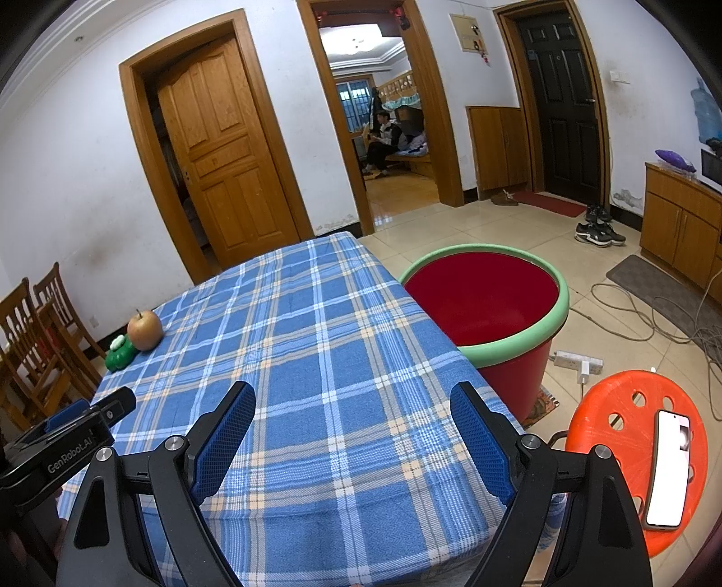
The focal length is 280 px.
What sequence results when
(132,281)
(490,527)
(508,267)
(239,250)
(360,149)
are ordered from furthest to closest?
(360,149)
(239,250)
(132,281)
(508,267)
(490,527)

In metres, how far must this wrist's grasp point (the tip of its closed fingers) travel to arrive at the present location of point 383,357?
0.132

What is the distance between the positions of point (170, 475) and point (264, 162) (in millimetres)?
2150

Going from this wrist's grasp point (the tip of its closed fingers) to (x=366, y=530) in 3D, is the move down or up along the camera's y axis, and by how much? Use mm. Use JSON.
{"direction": "down", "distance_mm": 100}

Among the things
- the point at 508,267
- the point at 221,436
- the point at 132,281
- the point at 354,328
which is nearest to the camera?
the point at 221,436

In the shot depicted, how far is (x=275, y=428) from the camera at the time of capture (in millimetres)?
217

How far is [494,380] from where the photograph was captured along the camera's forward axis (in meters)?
0.272

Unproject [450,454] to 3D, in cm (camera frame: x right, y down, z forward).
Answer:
(6.5, 9.8, 16.3)

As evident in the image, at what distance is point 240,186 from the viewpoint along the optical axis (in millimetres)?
1882

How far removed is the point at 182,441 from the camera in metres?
0.066

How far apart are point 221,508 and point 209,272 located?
86.66 inches

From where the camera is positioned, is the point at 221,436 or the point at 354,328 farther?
the point at 354,328

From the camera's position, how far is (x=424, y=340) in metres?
0.260

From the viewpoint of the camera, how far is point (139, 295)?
5.573 feet

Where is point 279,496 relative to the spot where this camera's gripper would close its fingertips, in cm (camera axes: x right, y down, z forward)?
(-5.5, 9.8, 3.4)

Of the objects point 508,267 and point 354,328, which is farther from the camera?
point 508,267

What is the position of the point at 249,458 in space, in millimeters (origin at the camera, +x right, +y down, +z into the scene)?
(-87, 123, 194)

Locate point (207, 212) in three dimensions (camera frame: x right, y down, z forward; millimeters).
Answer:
(-1216, -801, 1981)

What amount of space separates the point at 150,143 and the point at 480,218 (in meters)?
2.470

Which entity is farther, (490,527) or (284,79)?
(284,79)

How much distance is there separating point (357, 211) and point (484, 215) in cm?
100.2

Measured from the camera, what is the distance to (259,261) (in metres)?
0.540

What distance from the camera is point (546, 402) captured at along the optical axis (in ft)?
1.340

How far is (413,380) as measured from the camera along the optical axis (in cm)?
22.6

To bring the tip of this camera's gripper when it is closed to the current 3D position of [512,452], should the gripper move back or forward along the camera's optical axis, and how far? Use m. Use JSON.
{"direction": "back", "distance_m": 0.064}

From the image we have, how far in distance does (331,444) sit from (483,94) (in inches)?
107.52

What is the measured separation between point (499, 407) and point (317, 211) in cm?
192.1
